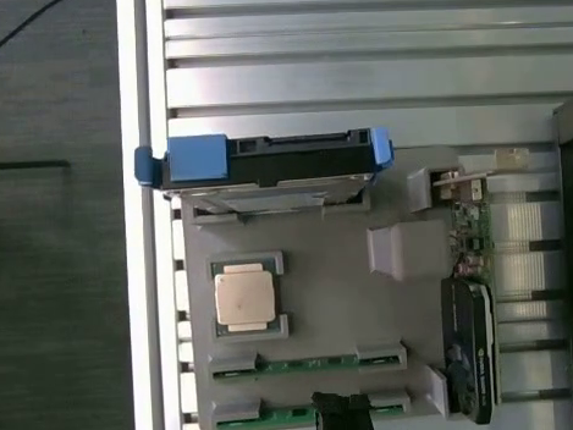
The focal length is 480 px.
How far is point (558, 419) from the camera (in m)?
0.380
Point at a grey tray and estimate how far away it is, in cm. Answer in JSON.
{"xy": [332, 301], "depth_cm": 37.1}
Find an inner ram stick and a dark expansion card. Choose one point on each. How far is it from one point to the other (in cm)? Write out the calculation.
Inner ram stick: pixel (307, 360), depth ≈ 36.2 cm
Dark expansion card: pixel (470, 343), depth ≈ 30.4 cm
Difference in the image plane ≈ 10.8 cm
Depth difference = 36.2 − 30.4 = 5.8 cm
Straight-line distance = √(difference in the image plane² + depth difference²) = √(10.8² + 5.8²) = 12.3 cm
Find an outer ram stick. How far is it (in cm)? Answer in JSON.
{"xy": [291, 415], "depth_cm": 35.4}
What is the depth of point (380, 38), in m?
0.386
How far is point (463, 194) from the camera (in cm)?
31.0
